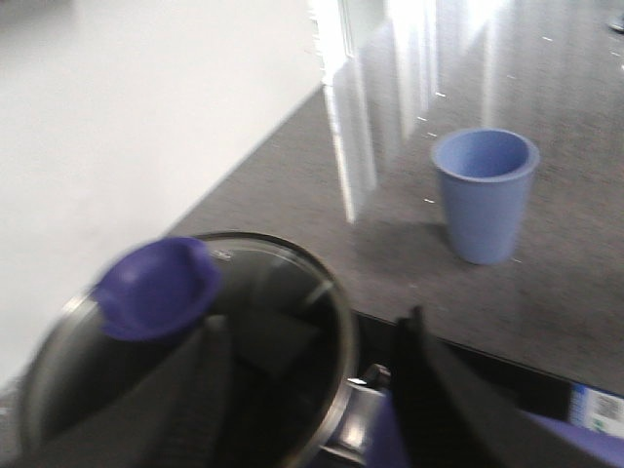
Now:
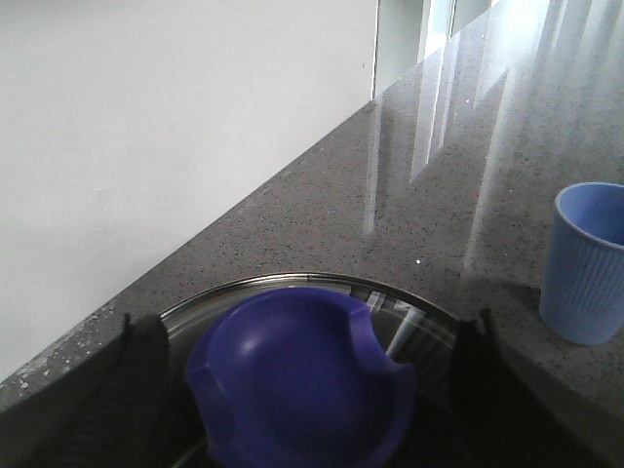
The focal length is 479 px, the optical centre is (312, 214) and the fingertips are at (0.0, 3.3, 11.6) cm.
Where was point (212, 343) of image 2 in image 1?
[111, 274]
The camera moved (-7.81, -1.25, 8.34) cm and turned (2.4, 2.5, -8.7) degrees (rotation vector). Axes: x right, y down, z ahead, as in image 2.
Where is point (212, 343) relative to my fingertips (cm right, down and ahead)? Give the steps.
In image 1: (111, 274)
Lens distortion: small
Corrected for the turn = (111, 274) rotated by (-2.4, -2.5, 8.7) degrees = (76, 262)
Parallax in x = 76 - 212 = -136 px
Pixels from centre = 76 - 312 = -236 px
Depth = (focal length × move right - pixels from centre × move ahead) / parallax = (479 × (-7.81) - (-236) × 8.34) / (-136) = (-3740.99 - (-1968.24)) / (-136) = -1772.75 / (-136) = 13.0 cm
Right of the camera = (x - centre x) × depth / focal length = (212 - 312) × 13.0 / 479 = -2.7 cm
Down from the camera = (y - centre y) × depth / focal length = (343 - 214) × 13.0 / 479 = 3.5 cm
From the fingertips = (right, down, depth) - fingertips = (-2.7, 3.5, 13.0) - (0.0, 3.3, 11.6) = (-2.7, 0.2, 1.4) cm
Between the fingers? maybe
